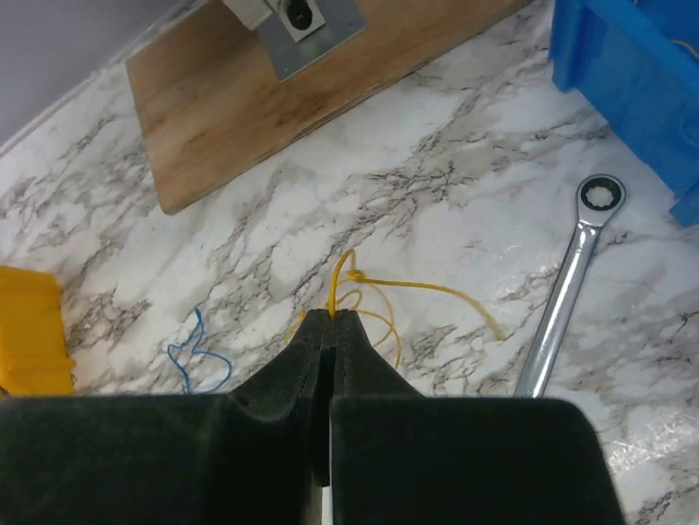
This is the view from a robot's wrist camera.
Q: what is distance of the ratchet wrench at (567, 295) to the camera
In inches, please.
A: about 12.1 inches
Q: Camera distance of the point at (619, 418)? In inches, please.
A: about 11.3 inches
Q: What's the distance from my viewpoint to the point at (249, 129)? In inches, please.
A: about 17.0 inches
